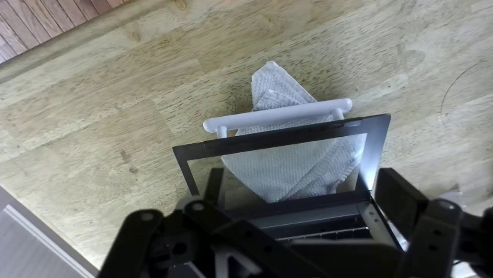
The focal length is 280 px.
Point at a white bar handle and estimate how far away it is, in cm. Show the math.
Pixel: (277, 116)
Edges: (205, 130), (351, 106)
Size in the image = sqrt((351 - 205)^2 + (130 - 106)^2) = 148 px
Actual size: about 19.7 cm
Distance from the camera = focal length * actual size / size in the image = 280 * 19.7 / 148 = 37.3 cm
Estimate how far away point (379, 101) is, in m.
0.407
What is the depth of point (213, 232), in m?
0.095
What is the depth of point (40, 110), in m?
0.379
